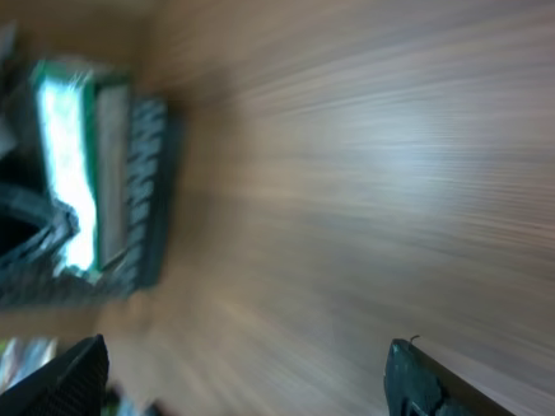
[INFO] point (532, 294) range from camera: 0.261 m
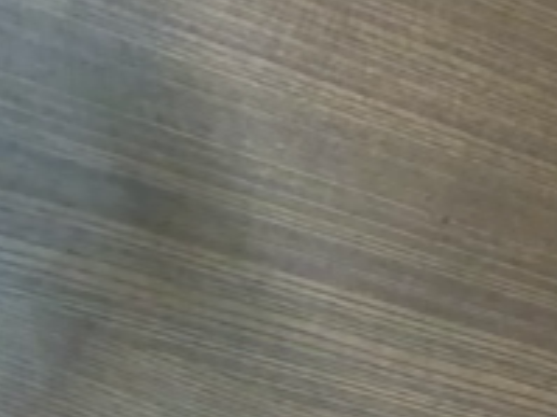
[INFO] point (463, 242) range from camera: 0.309 m
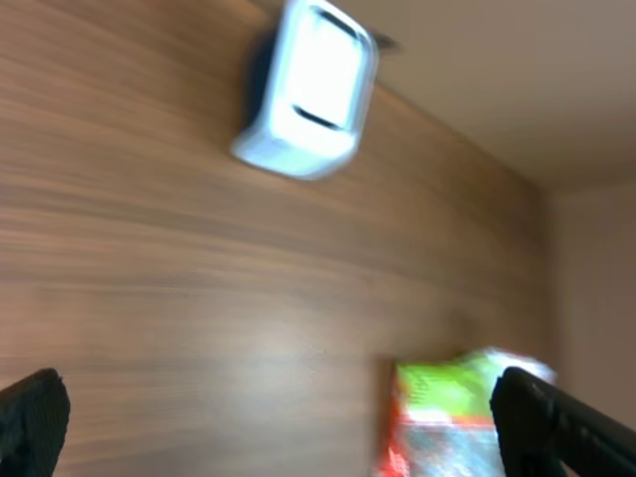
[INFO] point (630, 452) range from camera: 0.064 m
